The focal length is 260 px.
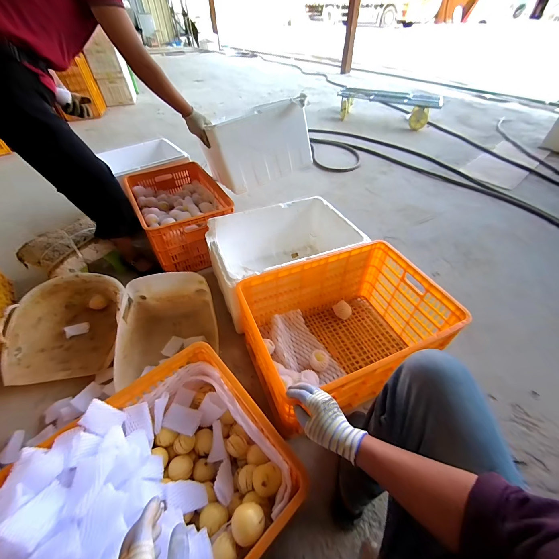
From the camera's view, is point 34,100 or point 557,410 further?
point 557,410

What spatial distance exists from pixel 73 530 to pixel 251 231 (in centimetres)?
108.7

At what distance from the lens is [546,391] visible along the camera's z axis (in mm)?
1124

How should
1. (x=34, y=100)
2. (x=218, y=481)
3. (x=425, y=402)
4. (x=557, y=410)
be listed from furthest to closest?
(x=557, y=410)
(x=34, y=100)
(x=218, y=481)
(x=425, y=402)

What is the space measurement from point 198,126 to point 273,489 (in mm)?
1349

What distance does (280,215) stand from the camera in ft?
4.202

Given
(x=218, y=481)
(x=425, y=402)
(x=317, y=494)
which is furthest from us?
(x=317, y=494)

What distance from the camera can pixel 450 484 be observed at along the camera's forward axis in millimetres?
359

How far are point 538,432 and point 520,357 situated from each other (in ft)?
1.575

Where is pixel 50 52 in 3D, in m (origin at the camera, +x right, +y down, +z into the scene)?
(-0.724, -0.717, 0.829)

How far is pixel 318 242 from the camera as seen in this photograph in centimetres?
135.9

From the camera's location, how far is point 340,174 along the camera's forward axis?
2.061 metres

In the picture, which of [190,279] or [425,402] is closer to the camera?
[425,402]

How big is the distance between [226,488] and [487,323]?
1.407 metres

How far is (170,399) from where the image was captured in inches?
27.09

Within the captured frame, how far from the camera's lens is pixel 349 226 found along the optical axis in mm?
1098

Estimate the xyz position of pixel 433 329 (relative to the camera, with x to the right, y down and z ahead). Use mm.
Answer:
(514, 169, 879)

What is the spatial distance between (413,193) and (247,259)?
4.312 feet

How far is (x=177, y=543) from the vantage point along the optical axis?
0.322m

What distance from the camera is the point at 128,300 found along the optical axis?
1.025 metres

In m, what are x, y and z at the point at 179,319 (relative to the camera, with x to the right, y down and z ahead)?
(-0.421, 0.168, 1.104)

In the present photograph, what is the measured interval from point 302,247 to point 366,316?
1.670 feet

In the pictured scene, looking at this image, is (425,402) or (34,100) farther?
(34,100)
